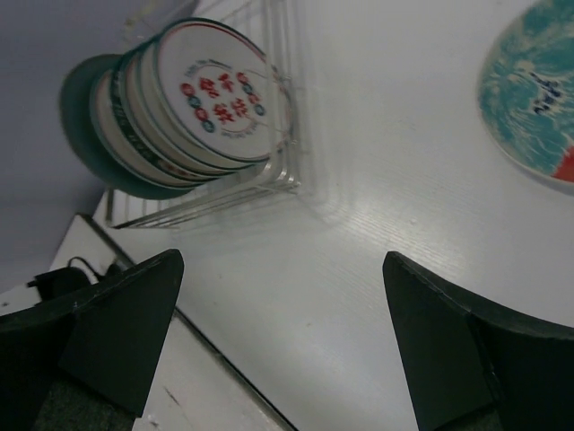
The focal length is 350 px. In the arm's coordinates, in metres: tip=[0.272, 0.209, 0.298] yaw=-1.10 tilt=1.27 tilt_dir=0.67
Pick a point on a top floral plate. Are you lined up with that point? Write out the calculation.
Top floral plate: pixel (526, 78)
Where the gripper would land if lowered straight down: (429, 305)
Gap right in the picture ≈ 0.126 m
Gap up in the picture ≈ 0.213 m
Picture right, in the arm's axes = (cos(yaw), sin(yaw)) = (cos(-1.10), sin(-1.10)) = (0.454, -0.891)
Picture up, in the arm's axes = (-sin(yaw), cos(yaw)) = (0.891, 0.454)
Move = gap right × picture right + gap up × picture up = 0.126 × (0.454, -0.891) + 0.213 × (0.891, 0.454) = (0.247, -0.016) m
New position = tip + move = (0.272, 0.209) + (0.247, -0.016) = (0.519, 0.193) m
Distance to move = √(0.247² + (-0.016)²) = 0.248 m
Lined up (within 0.02 m)? 0.248 ≥ 0.02, so no
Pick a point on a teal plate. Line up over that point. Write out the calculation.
Teal plate: pixel (84, 143)
Where the gripper would land if lowered straight down: (429, 305)
Gap right in the picture ≈ -0.339 m
Gap up in the picture ≈ 0.192 m
Picture right, in the arm's axes = (cos(yaw), sin(yaw)) = (cos(-1.10), sin(-1.10)) = (0.454, -0.891)
Picture up, in the arm's axes = (-sin(yaw), cos(yaw)) = (0.891, 0.454)
Move = gap right × picture right + gap up × picture up = -0.339 × (0.454, -0.891) + 0.192 × (0.891, 0.454) = (0.017, 0.389) m
New position = tip + move = (0.272, 0.209) + (0.017, 0.389) = (0.289, 0.598) m
Distance to move = √(0.017² + 0.389²) = 0.389 m
Lined up before the move (within 0.02 m)? 0.389 ≥ 0.02, so no
